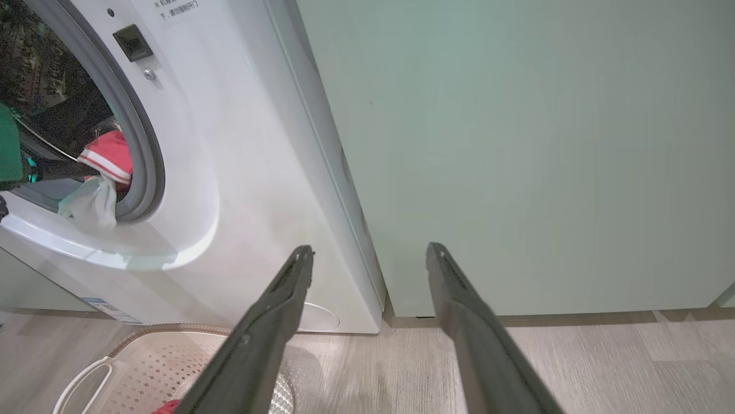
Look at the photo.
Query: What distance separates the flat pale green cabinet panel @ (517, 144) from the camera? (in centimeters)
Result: around 21.0 cm
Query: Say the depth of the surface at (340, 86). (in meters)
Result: around 0.194 m
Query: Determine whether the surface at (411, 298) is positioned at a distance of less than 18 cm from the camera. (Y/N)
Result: N
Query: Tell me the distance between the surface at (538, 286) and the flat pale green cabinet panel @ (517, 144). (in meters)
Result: around 0.213 m
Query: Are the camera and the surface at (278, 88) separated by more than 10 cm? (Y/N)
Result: Y
